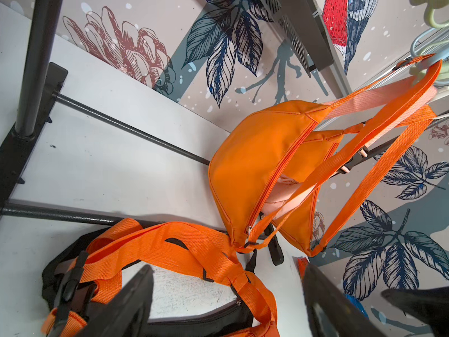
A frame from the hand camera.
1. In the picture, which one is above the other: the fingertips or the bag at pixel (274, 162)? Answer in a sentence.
In the picture, the bag at pixel (274, 162) is above the fingertips.
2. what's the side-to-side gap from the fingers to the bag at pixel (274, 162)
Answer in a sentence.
Lining my fingers up with the bag at pixel (274, 162) takes a sideways move of 0.090 m to the right.
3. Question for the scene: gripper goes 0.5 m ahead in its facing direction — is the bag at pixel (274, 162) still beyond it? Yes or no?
no
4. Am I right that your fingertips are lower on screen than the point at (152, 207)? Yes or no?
Yes.
